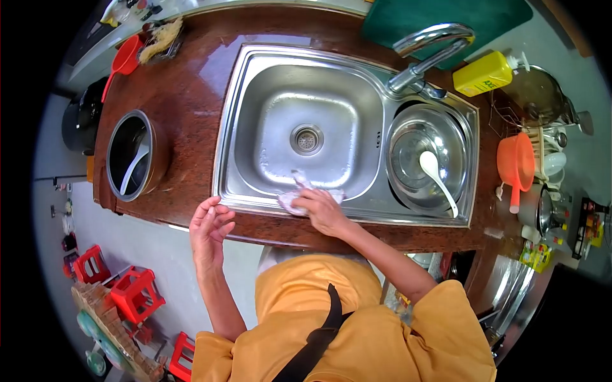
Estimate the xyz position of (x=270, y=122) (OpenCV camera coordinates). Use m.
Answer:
(-0.197, -0.231, 0.594)

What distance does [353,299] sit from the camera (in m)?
0.314

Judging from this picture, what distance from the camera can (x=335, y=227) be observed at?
0.383 metres

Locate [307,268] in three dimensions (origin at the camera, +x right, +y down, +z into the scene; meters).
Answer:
(-0.046, 0.148, 0.363)

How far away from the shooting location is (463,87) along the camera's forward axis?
427 mm

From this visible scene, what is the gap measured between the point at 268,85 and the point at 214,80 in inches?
6.85

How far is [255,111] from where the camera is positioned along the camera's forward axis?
0.539m

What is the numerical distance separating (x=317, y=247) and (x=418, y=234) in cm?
27.3

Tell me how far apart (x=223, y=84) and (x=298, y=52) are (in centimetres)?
20.3

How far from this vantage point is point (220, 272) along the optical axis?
0.891ft

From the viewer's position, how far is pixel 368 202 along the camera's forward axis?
0.483m

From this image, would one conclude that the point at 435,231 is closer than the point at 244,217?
No

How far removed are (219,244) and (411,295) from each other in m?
0.364

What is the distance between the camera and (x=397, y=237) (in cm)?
47.5

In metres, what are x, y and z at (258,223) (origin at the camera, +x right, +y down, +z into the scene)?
(-0.163, 0.068, 0.419)

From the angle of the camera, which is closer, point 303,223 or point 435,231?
point 303,223

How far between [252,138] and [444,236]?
66.0 cm

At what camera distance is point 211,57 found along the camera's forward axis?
1.160 feet

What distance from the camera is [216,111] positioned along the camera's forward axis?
1.225ft

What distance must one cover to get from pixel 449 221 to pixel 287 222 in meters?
0.481
